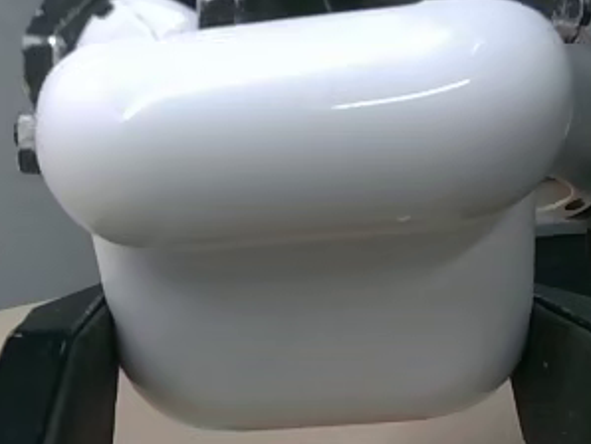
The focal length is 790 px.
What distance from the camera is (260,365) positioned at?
0.089 meters

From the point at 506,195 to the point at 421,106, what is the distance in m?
0.012

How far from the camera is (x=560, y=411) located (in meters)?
0.083

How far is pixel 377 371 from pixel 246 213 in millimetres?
29

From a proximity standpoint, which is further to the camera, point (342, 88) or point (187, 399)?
point (187, 399)

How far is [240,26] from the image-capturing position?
0.239 ft

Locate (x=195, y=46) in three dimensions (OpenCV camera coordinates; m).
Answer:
(-0.009, -0.016, 0.070)

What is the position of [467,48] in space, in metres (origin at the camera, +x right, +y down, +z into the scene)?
(0.014, -0.014, 0.067)

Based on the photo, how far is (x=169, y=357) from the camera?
89 millimetres

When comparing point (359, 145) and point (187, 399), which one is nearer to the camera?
point (359, 145)

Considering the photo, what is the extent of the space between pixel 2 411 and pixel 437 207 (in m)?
0.042

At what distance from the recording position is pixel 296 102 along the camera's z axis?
0.067 meters

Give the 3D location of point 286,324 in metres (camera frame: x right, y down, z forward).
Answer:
(-0.001, 0.011, 0.086)

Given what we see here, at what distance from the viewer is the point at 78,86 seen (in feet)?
0.223

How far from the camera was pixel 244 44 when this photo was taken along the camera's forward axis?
0.070 metres

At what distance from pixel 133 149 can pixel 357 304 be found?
0.031 m

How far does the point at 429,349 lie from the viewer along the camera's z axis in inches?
3.43

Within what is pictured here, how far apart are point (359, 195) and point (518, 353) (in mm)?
34

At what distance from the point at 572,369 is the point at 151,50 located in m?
0.052

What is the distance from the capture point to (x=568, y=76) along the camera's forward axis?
0.071 meters
